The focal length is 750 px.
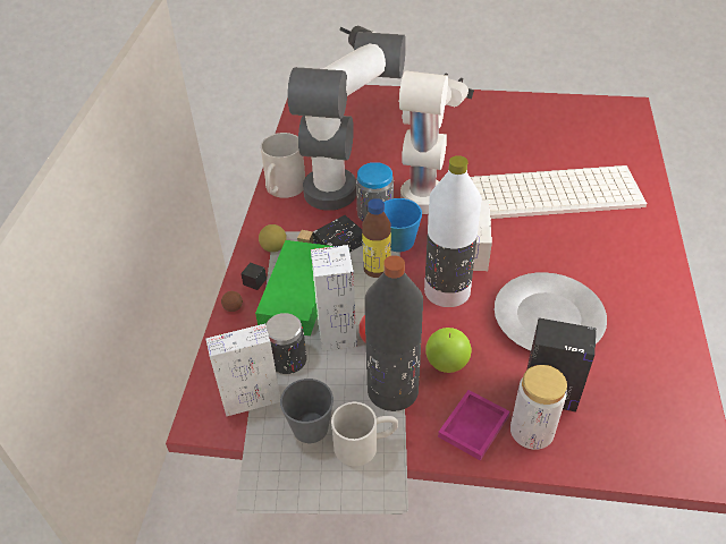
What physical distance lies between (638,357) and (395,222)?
535 mm

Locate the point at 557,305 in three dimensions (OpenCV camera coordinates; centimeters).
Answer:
(36.3, 6.3, 140.5)

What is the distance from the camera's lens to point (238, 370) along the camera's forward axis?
1178 millimetres

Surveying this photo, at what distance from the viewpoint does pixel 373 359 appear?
1.175 meters

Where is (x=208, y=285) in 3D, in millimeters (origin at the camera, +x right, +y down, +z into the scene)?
(-495, 42, 2374)

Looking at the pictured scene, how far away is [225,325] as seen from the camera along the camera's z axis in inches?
54.87

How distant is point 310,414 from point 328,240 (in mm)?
393

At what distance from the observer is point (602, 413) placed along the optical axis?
1.246m

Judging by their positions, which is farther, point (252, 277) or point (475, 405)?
point (252, 277)

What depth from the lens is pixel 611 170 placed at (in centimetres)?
165.6

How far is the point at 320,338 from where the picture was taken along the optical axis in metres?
1.359

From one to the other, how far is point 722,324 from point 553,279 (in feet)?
4.061

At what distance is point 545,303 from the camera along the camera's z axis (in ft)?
4.625

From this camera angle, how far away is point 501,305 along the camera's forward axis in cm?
139.7

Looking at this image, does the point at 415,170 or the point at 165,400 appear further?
the point at 165,400

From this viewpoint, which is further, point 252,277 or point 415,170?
point 415,170

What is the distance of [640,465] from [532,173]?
2.319ft
